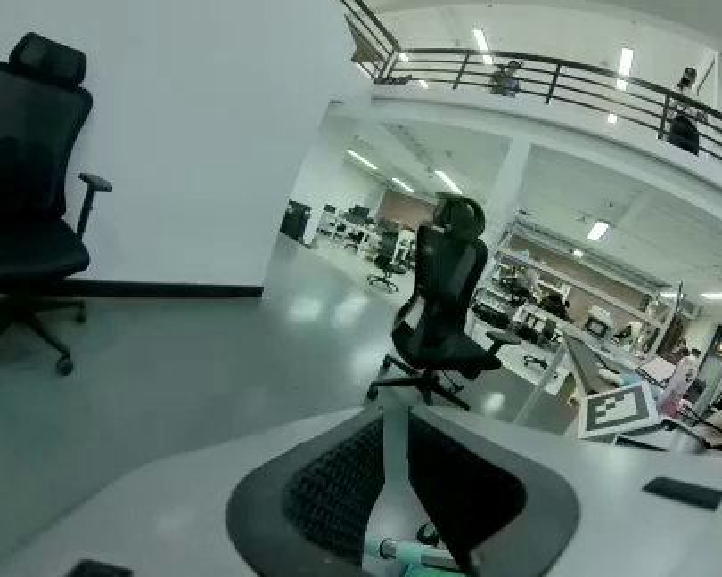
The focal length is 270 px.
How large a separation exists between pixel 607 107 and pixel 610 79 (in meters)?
0.44

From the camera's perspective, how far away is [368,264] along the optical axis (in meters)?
5.11

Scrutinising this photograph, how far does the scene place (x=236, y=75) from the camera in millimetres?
1230

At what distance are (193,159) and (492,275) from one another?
3226 mm

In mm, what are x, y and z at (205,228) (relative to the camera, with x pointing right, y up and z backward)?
(-991, 370, -1593)

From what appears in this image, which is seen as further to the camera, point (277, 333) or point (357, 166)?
point (357, 166)

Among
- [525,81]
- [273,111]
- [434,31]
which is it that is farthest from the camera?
[434,31]

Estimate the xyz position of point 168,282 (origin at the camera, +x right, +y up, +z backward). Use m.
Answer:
(-1.230, 0.030, -1.557)

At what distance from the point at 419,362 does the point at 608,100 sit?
379.7cm

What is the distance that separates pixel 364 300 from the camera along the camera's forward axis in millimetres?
3381

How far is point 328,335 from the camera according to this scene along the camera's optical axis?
207.7 centimetres

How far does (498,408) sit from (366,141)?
506.5cm

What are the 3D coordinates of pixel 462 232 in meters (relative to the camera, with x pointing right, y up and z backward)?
(0.442, 0.246, -1.106)

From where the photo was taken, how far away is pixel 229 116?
4.403 feet

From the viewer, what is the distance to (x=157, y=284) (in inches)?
59.32

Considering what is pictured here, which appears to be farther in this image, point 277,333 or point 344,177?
point 344,177

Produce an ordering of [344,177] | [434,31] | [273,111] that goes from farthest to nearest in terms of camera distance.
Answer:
[344,177] → [434,31] → [273,111]

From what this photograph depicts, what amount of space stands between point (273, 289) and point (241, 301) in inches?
20.28

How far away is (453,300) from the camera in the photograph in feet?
3.85

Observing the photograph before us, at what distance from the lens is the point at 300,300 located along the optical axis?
2.52 metres

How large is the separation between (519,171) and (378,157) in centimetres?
315.5

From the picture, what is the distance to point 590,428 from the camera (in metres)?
0.16

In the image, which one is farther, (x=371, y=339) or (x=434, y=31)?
(x=434, y=31)
